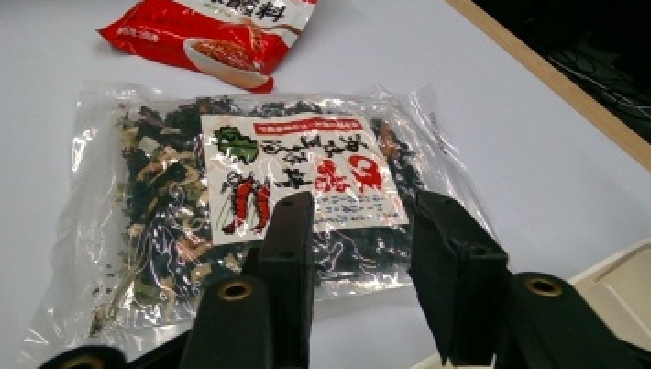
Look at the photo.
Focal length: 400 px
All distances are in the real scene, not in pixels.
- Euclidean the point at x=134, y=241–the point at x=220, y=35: 0.203 meters
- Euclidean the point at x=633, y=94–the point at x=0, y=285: 2.209 meters
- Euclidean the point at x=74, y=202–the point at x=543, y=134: 0.375 meters
